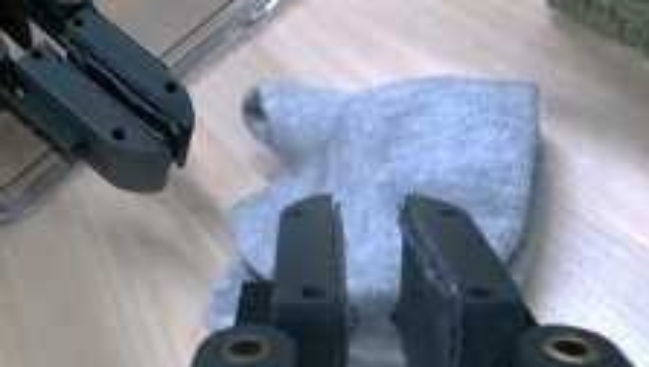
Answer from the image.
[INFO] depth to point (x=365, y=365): 4 inches.
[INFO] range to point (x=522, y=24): 7 inches.
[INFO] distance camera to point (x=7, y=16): 7 inches.
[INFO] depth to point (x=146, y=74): 6 inches.
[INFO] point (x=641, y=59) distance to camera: 6 inches.
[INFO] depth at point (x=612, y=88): 6 inches.
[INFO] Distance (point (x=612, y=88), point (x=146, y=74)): 4 inches.
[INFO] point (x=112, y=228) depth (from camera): 8 inches.
